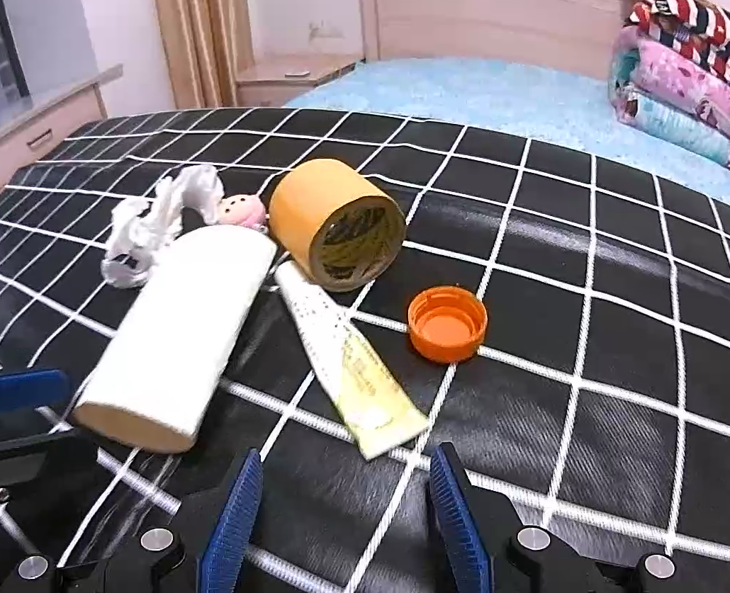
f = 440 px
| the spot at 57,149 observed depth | 42 cm. |
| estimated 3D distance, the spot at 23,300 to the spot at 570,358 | 31 cm. |
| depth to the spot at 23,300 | 22 cm. |
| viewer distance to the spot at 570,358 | 16 cm. |
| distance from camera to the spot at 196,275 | 16 cm. |
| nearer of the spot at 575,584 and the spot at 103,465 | The spot at 575,584. |
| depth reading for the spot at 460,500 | 9 cm. |
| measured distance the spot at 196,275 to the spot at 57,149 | 44 cm. |
